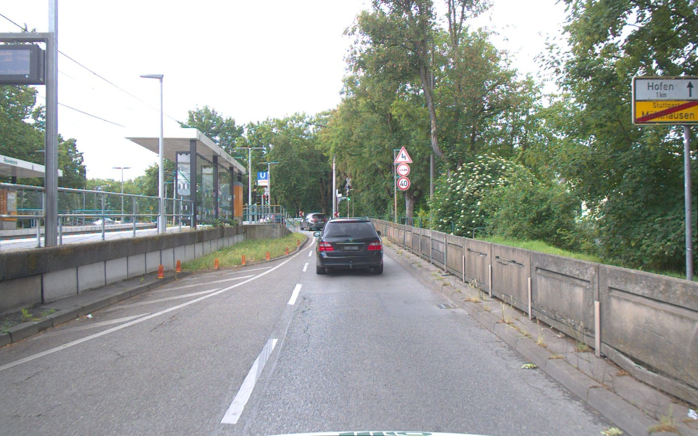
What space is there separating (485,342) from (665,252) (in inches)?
231

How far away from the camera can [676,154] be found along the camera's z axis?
13948 mm

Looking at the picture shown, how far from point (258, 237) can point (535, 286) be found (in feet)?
73.4

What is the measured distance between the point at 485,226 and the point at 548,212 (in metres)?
5.53

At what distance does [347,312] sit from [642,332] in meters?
5.00

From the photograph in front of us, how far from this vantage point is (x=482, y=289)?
9.97 meters

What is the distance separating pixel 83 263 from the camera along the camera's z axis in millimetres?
9946

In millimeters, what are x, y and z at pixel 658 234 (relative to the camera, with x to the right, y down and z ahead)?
(6044, 372, 11668)

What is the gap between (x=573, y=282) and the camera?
679cm

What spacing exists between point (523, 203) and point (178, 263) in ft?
42.1

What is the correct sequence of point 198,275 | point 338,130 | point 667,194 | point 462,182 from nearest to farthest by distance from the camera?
point 667,194 → point 198,275 → point 462,182 → point 338,130

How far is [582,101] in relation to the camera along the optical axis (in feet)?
40.8

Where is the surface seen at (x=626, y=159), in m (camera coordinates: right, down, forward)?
(5.39, -1.04, 11.63)

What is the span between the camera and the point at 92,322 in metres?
8.50

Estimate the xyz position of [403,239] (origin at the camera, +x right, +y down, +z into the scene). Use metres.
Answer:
(1.96, 0.97, 23.39)

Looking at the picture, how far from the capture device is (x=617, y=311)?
5.74m

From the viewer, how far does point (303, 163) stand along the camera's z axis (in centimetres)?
7344

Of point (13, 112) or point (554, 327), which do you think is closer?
point (554, 327)

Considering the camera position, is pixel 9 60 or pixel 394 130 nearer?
pixel 9 60

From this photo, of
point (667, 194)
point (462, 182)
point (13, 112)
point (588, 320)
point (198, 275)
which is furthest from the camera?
point (13, 112)

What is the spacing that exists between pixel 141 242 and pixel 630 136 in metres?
10.9

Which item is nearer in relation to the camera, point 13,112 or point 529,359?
point 529,359

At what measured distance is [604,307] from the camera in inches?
235
